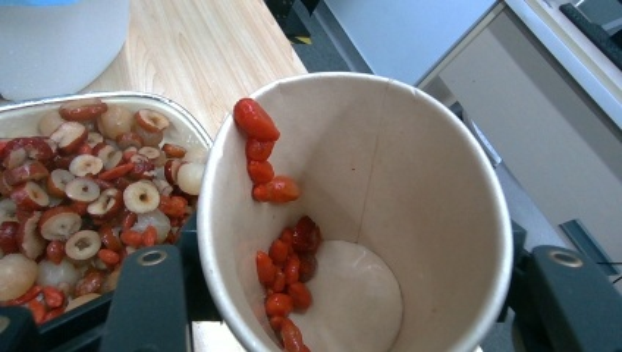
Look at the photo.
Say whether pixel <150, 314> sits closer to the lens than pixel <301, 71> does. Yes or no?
yes
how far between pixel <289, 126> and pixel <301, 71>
approx. 446 mm
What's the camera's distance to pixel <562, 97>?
approx. 1095 mm
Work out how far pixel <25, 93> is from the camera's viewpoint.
approx. 291 mm
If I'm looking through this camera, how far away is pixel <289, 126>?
approx. 106 mm
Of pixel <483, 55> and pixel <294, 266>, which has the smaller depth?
pixel <294, 266>
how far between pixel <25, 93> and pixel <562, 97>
approx. 1405 mm
